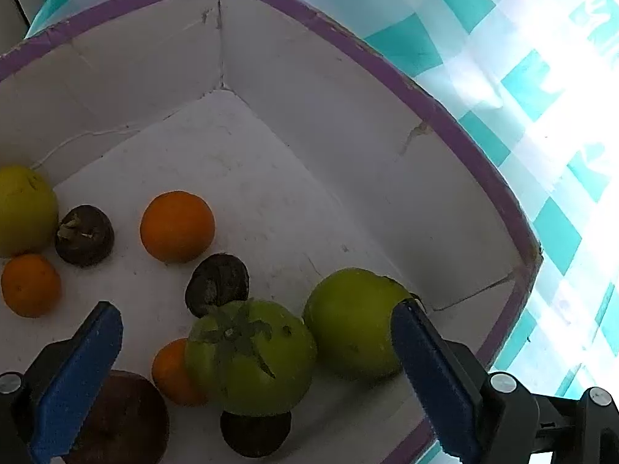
how wide would u say the orange fruit at (179, 221) is
1) 22 mm
2) 45 mm
3) 6 mm
4) 11 mm
2
Could you estimate how far the dark brown wrinkled fruit at (121, 442) is from the camera?
1) 1339 mm
2) 640 mm
3) 306 mm
4) 146 mm
4
Can you tell how far the yellow fruit at (16, 210) is from the camera?
1) 112 mm
2) 197 mm
2
